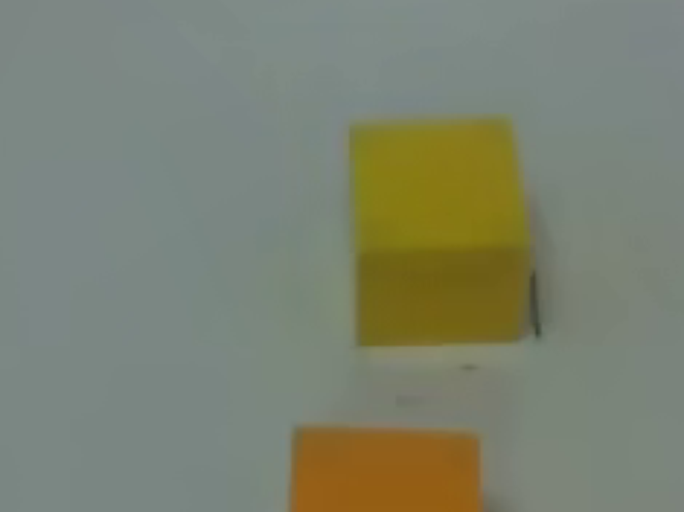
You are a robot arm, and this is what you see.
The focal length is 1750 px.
Judging by the image, how wide do you think the yellow cube at pixel (440, 213) is?
[A] 4 cm
[B] 9 cm
[C] 2 cm
-> A
Tell me the distance from the camera to the yellow cube at pixel (440, 213).
[A] 62 cm
[B] 41 cm
[C] 139 cm
[D] 93 cm
-> B
